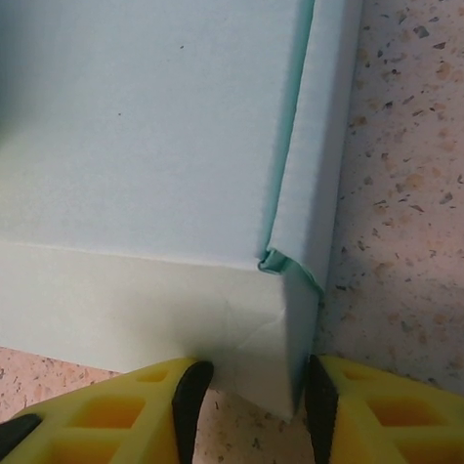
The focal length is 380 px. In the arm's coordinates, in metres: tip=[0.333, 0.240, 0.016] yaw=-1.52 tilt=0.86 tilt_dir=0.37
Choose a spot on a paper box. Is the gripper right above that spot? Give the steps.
Paper box: at (139, 220)
Spot straight below the gripper: (253, 375)
Error right in the image ≈ -0.012 m
Error up in the image ≈ 0.030 m
Image right, in the arm's axes = (cos(yaw), sin(yaw)) = (cos(-1.52), sin(-1.52)) = (0.051, -0.999)
Image up, in the arm's axes = (-sin(yaw), cos(yaw)) = (0.999, 0.051)
Move = error right · image right + error up · image up = -0.012 · (0.051, -0.999) + 0.030 · (0.999, 0.051) = (0.029, 0.014) m
Goal = tip + move = (0.333, 0.240) + (0.029, 0.014) = (0.362, 0.254) m
Length of the move = √(0.029² + 0.014²) = 0.032 m
Lined up (within 0.02 m)? 0.032 ≥ 0.02, so no
